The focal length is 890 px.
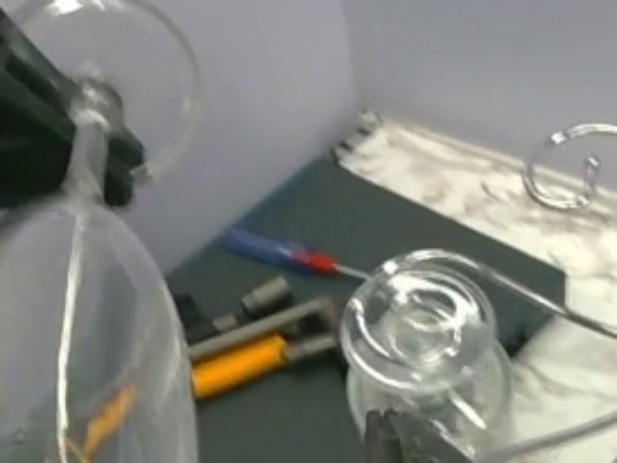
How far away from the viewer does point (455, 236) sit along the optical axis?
2.569 feet

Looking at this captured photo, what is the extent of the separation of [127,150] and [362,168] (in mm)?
672

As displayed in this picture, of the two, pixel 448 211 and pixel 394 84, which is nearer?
pixel 448 211

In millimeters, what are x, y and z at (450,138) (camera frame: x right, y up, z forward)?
(148, 95, 955)

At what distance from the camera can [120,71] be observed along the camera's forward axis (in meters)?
0.285

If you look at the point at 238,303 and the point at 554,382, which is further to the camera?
the point at 238,303

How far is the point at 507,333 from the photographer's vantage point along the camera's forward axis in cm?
69.7

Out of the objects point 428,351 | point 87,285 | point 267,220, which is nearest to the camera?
point 87,285

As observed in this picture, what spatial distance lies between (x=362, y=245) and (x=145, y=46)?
523 millimetres

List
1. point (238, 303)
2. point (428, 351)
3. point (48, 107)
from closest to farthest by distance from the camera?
point (48, 107), point (428, 351), point (238, 303)

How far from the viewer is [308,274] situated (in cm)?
77.7

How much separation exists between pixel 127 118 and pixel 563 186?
0.659 meters

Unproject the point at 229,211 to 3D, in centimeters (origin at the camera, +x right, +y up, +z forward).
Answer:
(-8.4, 2.0, 94.0)

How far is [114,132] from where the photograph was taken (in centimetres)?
28.1

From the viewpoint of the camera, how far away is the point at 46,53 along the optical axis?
280 mm

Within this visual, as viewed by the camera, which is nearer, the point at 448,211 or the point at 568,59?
the point at 568,59

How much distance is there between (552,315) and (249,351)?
10.02 inches

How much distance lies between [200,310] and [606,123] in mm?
398

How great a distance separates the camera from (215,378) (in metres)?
0.692

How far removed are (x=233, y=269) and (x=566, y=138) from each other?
0.317 m

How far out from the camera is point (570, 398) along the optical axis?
692 mm

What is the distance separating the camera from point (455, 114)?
944 mm

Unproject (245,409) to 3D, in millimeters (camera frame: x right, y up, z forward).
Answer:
(-50, -140, 685)
